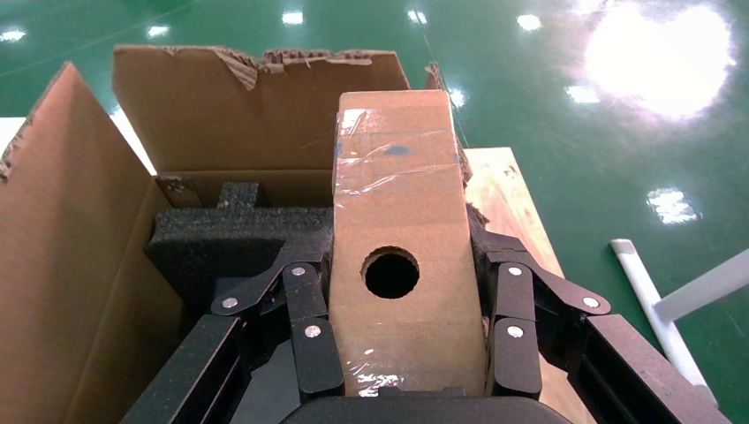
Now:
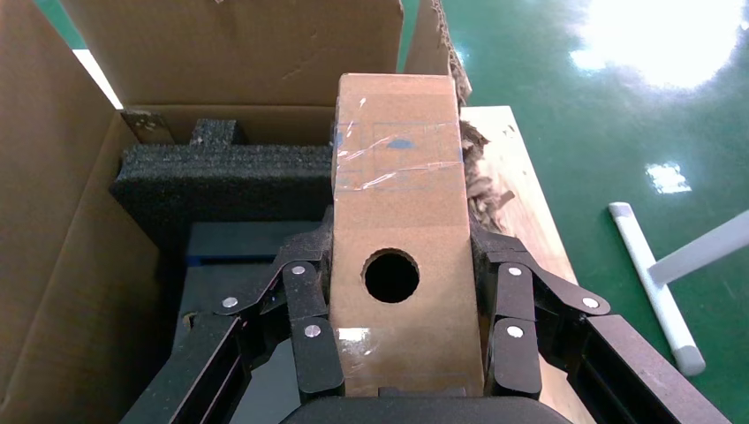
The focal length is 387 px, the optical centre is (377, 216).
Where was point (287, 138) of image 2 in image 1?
[304, 197]
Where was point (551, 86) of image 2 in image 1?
[549, 126]
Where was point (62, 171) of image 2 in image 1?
[107, 239]
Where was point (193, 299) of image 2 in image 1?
hidden
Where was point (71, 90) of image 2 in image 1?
[118, 165]
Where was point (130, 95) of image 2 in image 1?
[164, 164]
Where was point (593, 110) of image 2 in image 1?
[590, 149]
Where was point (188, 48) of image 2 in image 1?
[220, 124]
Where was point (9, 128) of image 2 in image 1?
[70, 207]
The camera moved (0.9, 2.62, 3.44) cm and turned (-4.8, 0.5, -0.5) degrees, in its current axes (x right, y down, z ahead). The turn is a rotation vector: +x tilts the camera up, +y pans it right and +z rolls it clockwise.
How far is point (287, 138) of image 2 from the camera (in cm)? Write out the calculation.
In image 1: (304, 197)
Lens distortion: small
With the camera's turn undone = (304, 197) rotated by (4.8, -0.5, 0.5) degrees = (300, 164)
Disparity in y = 164 - 138 = 26 px
Pixels from centre = 164 - 216 = -52 px
Depth = (focal length * move down - pixels from centre * move ahead) / disparity = (387 * 2.62 - (-52) * 3.44) / 26 = (1013.94 - (-178.88)) / 26 = 1192.82 / 26 = 45.9 cm
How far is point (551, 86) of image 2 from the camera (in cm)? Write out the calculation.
In image 1: (549, 126)
Lens distortion: small
With the camera's turn undone = (549, 126) rotated by (4.8, -0.5, 0.5) degrees = (550, 93)
Disparity in y = 93 - 86 = 7 px, too small to triangulate
Estimated depth: about 181.3 cm
